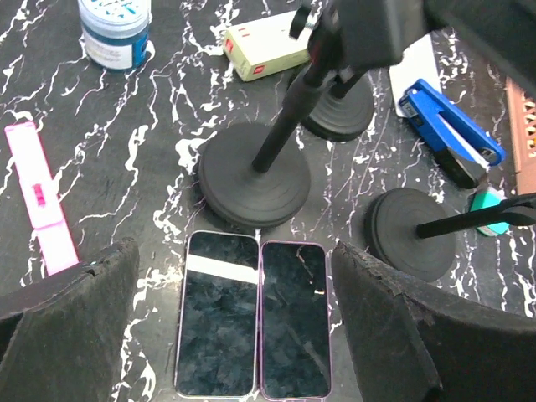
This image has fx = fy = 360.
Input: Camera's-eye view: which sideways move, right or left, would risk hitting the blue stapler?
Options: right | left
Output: right
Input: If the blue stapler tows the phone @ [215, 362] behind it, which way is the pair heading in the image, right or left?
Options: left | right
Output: right
